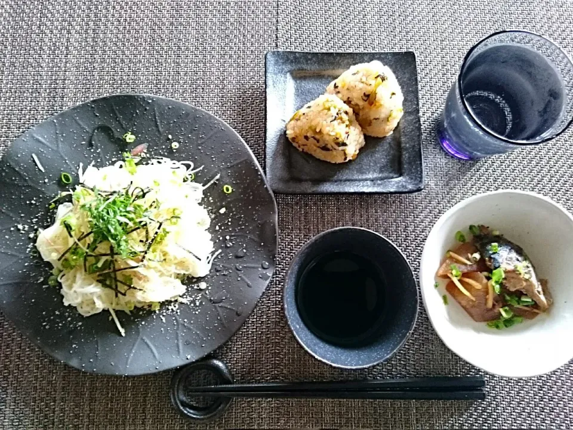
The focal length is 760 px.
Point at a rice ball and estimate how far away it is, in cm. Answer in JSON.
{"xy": [326, 130], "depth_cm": 55.8}
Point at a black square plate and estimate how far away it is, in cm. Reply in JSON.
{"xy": [376, 153], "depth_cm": 59.2}
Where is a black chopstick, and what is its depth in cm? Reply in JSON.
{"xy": [356, 386], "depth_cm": 55.0}
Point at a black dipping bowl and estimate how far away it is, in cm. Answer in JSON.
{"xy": [393, 297], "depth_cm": 54.4}
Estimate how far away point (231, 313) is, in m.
0.535
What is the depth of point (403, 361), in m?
0.568
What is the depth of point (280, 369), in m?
0.566
